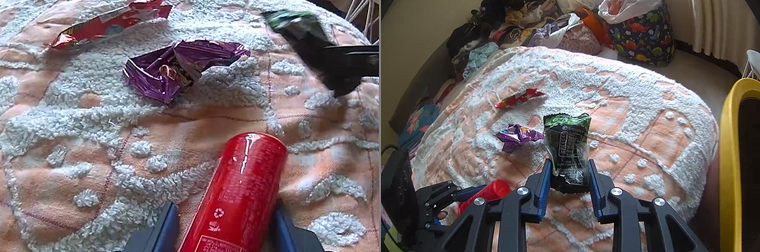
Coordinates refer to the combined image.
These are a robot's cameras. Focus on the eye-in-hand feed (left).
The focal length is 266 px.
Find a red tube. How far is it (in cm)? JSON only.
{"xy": [225, 239], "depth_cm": 9.1}
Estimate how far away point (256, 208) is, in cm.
10.0
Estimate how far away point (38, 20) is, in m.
0.195
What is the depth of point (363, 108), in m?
0.173
